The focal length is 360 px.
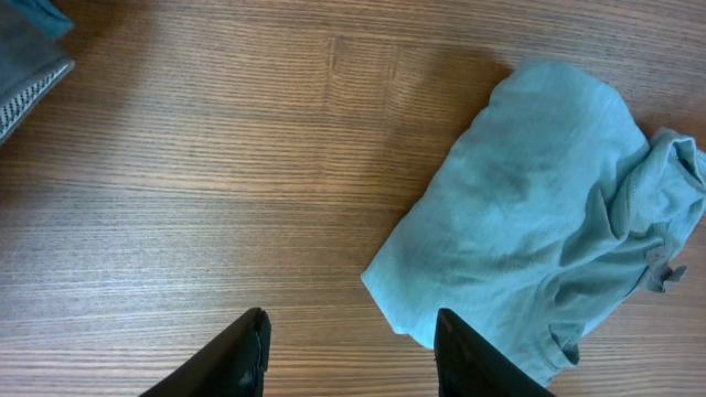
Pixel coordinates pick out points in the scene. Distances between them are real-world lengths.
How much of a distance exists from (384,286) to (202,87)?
162mm

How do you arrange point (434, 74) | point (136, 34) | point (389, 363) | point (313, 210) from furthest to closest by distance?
1. point (389, 363)
2. point (313, 210)
3. point (434, 74)
4. point (136, 34)

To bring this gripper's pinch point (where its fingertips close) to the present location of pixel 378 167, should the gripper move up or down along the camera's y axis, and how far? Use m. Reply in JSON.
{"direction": "up", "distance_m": 0.055}

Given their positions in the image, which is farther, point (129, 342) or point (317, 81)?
point (129, 342)

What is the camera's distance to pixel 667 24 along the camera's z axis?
22.7 centimetres

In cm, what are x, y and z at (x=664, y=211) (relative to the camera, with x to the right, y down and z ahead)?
(21.4, 0.8, 24.4)

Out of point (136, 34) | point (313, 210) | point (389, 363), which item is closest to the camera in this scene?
point (136, 34)

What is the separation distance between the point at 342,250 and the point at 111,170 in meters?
0.150

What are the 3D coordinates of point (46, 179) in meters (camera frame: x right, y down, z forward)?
(-0.176, -0.012, 0.203)

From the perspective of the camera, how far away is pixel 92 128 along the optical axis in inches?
7.78

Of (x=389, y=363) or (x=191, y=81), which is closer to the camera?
(x=191, y=81)

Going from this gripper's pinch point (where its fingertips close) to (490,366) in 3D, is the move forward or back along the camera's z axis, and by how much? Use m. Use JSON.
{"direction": "back", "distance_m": 0.032}

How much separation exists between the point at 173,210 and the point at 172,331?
0.095 m

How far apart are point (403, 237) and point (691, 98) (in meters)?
0.228

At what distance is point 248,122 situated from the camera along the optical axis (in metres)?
0.210

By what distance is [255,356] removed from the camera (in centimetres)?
8.4

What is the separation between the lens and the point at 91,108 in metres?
0.194

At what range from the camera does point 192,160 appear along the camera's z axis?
0.698 ft

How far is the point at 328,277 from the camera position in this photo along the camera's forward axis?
257 mm

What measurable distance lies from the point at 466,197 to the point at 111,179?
0.210 metres

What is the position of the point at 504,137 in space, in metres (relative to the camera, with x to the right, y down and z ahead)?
(0.088, -0.037, 0.209)

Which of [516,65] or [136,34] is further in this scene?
[516,65]

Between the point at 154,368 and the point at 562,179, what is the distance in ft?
1.007

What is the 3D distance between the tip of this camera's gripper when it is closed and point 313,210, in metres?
0.146

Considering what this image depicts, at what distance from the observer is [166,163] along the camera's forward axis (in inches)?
8.30

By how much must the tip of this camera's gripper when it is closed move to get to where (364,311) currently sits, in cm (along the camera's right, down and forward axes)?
(0.9, 5.2, 17.8)

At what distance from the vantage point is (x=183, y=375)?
61mm
